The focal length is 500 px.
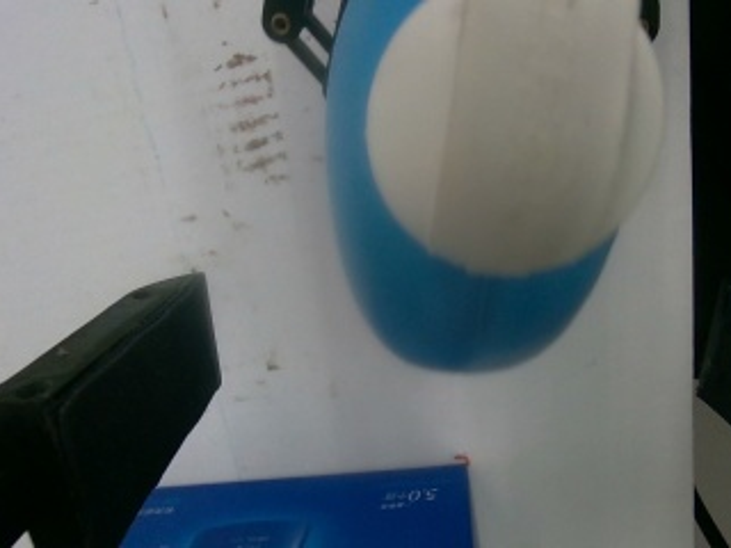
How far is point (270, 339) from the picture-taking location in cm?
31.7

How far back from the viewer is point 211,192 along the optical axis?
0.985ft

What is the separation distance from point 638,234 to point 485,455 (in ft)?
0.550

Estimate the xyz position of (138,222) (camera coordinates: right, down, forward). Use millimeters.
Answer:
(-136, -31, 311)

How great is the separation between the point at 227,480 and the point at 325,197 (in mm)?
206

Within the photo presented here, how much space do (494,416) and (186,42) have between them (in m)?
0.285

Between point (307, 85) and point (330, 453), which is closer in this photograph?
point (307, 85)

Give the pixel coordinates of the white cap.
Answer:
(512, 126)

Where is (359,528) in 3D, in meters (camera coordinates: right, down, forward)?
(-0.003, 0.143, 0.278)

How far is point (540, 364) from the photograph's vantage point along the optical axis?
0.297 m

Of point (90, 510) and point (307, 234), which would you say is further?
point (307, 234)

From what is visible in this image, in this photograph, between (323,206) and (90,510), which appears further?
(323,206)

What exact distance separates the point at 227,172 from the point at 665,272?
262 millimetres

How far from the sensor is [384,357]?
310mm

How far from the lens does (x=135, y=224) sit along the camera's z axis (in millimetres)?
312

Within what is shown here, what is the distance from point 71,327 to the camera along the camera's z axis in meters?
0.335

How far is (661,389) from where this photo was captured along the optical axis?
0.952ft

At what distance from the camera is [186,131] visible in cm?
29.4
